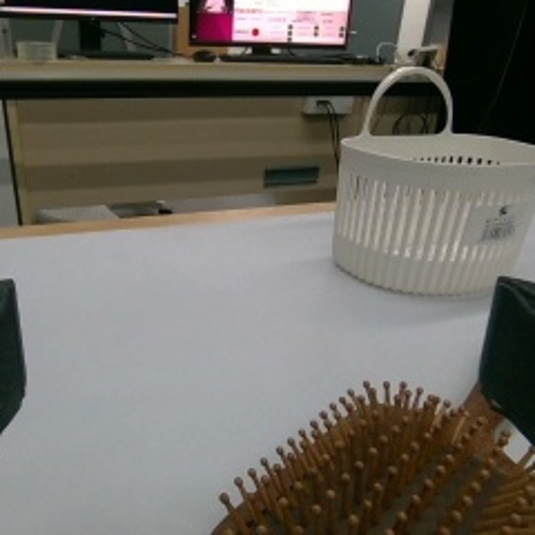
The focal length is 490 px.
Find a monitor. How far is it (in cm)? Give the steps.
Position in the image: (266, 25)
Edge pixels: (190, 26), (348, 26)
Span in the image = 348 − 190 = 158 px
True span ≈ 60.3 cm
Distance = focal length × true span ÷ span in the image = 490 × 60.3 ÷ 158 = 187.0 cm
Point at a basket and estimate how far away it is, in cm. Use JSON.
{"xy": [440, 192], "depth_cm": 32.2}
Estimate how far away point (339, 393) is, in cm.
25.8
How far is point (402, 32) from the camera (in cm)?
451.8
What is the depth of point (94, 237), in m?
0.458
